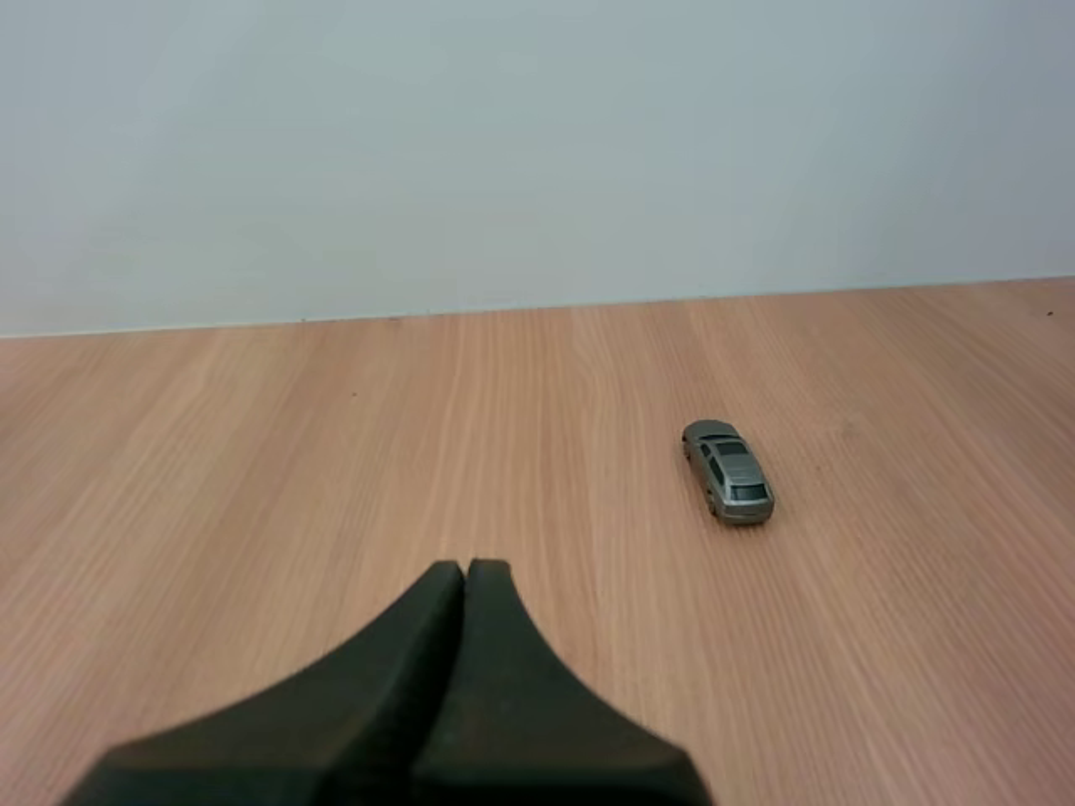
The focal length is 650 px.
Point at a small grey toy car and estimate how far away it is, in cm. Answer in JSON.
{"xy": [729, 474], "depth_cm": 29.6}
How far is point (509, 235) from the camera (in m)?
0.457
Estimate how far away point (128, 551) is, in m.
0.305
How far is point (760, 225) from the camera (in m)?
0.458
